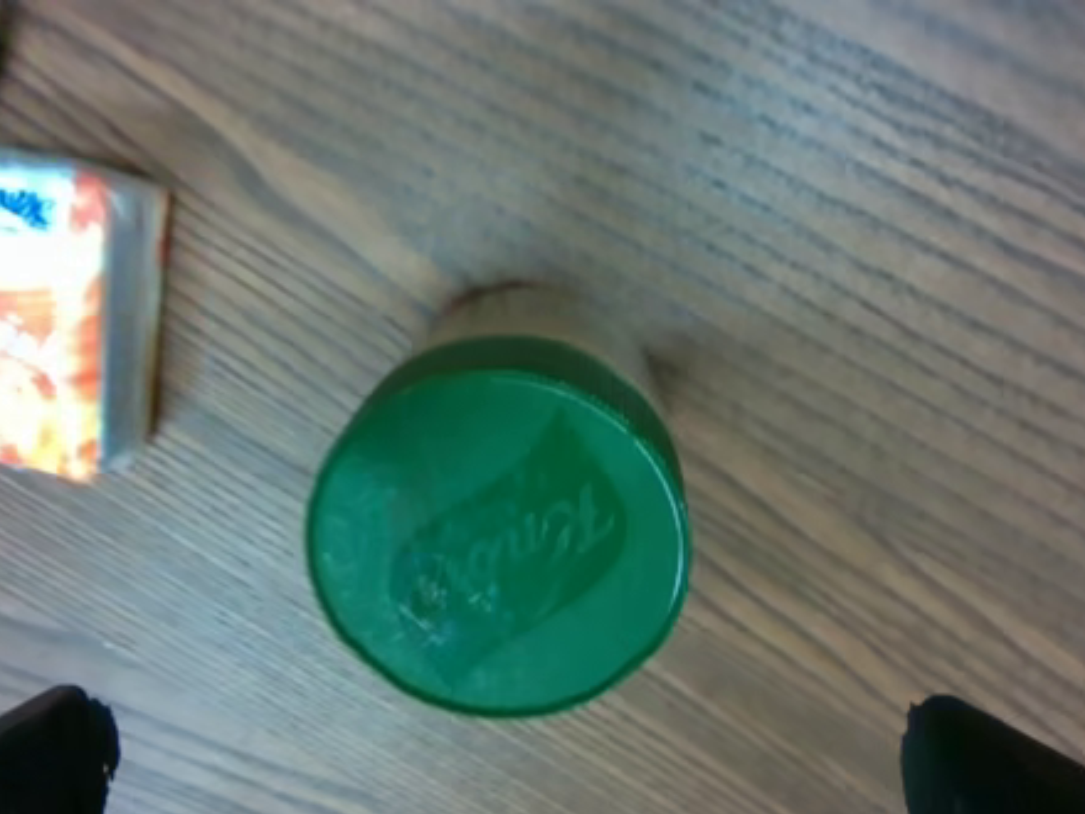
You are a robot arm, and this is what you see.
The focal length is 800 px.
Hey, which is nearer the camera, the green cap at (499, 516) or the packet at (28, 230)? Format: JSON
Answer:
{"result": "green cap"}
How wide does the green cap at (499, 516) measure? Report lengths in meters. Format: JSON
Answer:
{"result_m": 0.061}
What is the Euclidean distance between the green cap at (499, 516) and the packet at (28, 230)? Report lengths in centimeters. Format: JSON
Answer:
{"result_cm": 13.0}
